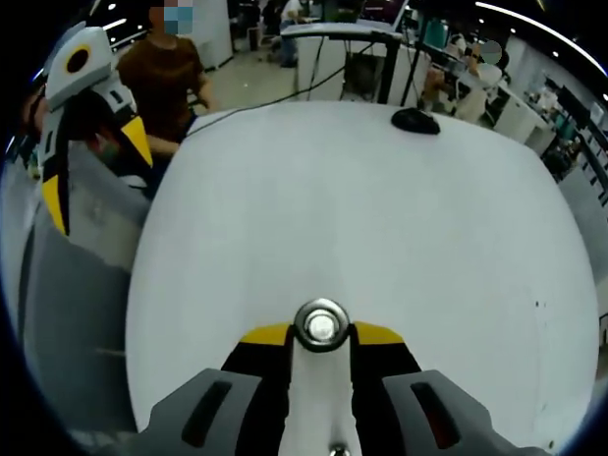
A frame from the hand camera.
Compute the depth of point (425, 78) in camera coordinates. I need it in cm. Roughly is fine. 131 cm
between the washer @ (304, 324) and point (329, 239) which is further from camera point (329, 239)
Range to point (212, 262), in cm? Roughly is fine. 21 cm
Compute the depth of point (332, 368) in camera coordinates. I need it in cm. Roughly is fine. 15 cm
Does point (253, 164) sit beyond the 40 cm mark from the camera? no
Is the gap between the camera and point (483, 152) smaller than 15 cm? no
